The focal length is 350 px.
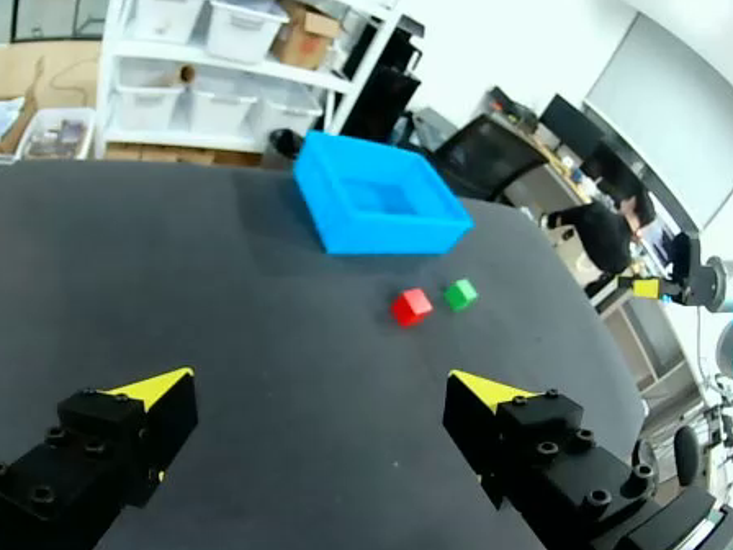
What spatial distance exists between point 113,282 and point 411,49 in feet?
6.27

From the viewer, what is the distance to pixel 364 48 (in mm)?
1582

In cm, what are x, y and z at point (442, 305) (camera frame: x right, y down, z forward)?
(10.4, 4.2, 46.2)

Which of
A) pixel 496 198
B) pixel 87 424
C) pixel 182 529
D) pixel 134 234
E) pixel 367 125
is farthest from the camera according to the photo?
pixel 367 125

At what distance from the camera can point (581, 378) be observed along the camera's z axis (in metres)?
0.54

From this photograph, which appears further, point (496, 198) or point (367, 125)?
point (367, 125)

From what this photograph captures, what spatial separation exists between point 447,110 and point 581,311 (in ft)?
6.86

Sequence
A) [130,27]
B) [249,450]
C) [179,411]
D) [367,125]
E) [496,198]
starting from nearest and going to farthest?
[179,411] → [249,450] → [130,27] → [496,198] → [367,125]

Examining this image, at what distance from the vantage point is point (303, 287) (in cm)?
36.1

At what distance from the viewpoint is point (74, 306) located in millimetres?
211

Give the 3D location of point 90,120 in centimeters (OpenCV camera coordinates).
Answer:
(-114.5, -64.2, 99.7)

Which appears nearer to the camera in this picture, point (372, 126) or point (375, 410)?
point (375, 410)

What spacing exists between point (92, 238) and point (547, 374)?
2.089ft

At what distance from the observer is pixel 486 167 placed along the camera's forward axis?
1409mm

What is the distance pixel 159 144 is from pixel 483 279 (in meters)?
1.45

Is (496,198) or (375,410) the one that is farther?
(496,198)

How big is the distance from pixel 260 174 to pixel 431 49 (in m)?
2.06

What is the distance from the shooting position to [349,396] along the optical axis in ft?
1.01

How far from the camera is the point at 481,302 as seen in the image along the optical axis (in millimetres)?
517

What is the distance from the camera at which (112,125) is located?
1080 mm

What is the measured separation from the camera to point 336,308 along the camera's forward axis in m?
0.36

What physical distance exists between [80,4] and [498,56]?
3.33 meters

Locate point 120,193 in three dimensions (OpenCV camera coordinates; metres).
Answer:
(-0.267, -0.085, 0.299)
